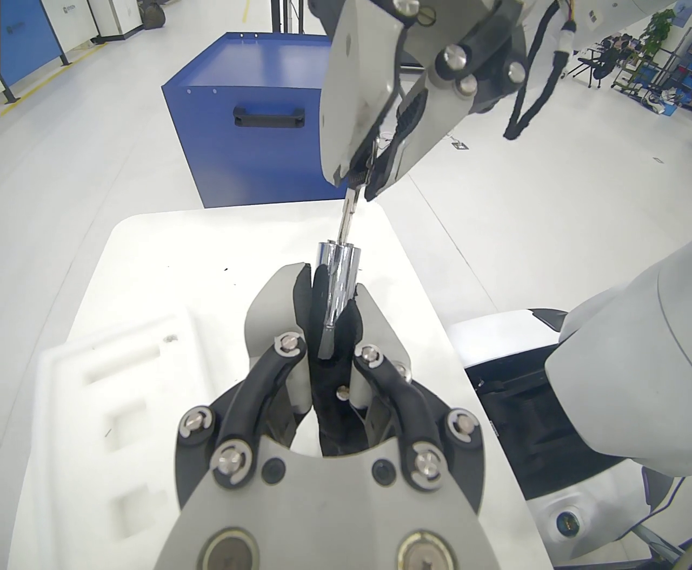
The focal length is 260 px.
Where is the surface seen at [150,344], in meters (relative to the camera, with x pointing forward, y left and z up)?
(0.354, 0.253, -0.076)

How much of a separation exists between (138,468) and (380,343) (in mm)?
336

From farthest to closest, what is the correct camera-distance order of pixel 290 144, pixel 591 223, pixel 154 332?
1. pixel 591 223
2. pixel 290 144
3. pixel 154 332

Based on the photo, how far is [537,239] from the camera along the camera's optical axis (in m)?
1.564

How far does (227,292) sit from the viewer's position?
1.477ft

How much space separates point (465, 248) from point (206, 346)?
4.837 feet

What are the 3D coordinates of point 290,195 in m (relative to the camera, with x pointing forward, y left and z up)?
(0.653, 0.103, 0.239)

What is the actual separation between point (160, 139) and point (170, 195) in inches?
31.86

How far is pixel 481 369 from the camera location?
2.235 feet

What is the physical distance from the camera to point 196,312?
1.383 feet

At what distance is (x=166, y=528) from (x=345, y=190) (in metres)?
0.681

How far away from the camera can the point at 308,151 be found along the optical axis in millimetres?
574

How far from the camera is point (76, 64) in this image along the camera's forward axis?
322.4 cm

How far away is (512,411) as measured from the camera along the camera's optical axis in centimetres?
65.0

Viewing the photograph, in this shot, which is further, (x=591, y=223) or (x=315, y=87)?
(x=591, y=223)

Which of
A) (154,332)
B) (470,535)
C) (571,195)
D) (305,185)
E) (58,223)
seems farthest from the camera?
(571,195)

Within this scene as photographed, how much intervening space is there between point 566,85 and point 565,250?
16.021 ft

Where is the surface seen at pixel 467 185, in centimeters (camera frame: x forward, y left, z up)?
(186.2, -99.9, 76.3)

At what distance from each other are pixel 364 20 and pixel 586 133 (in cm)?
442.0

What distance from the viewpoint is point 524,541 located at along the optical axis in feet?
0.853

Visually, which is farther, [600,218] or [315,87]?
[600,218]

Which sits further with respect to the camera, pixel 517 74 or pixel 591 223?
pixel 591 223

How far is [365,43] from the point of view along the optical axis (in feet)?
0.217
